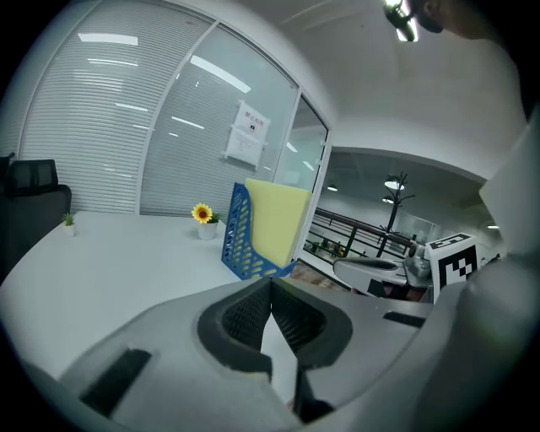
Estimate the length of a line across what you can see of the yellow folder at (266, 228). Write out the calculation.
Actual size ≈ 21.1 cm
Edge pixels: (260, 254), (279, 184)
Size in the image = √((279 − 260)² + (254 − 184)²) = 73 px
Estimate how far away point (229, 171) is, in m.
0.972
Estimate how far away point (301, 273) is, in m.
1.814
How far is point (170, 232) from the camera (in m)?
0.558
